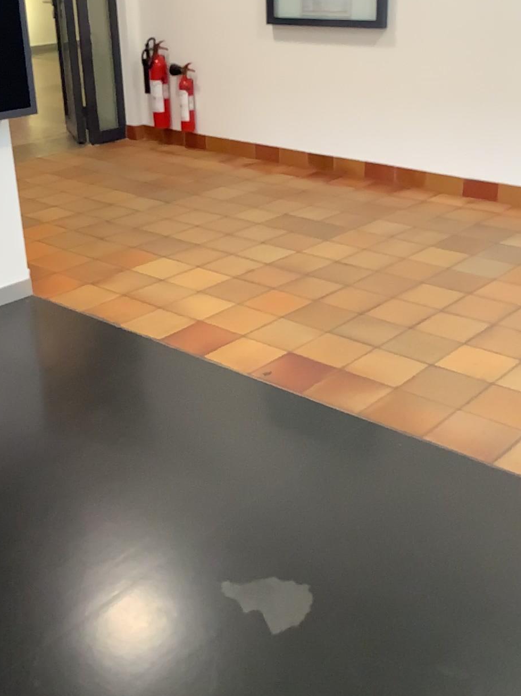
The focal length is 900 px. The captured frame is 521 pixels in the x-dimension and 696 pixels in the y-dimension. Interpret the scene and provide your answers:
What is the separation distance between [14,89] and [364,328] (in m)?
1.74

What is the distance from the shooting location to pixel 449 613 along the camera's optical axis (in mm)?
2199

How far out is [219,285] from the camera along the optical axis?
4219 millimetres

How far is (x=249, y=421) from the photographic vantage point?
121 inches

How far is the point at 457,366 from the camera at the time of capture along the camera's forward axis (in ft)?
11.2

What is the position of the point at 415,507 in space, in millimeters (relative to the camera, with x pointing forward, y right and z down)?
(2601, 440, 451)

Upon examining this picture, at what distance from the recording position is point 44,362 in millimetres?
3495

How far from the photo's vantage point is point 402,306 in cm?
396

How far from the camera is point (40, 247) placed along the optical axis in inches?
184

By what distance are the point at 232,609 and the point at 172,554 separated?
272 millimetres

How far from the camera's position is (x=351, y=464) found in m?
2.81

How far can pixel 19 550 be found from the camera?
2.45m

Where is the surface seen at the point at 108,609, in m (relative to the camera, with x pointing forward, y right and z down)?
(2.24, -0.37, 0.63)

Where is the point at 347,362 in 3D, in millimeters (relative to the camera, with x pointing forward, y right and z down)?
(3466, 332, 54)
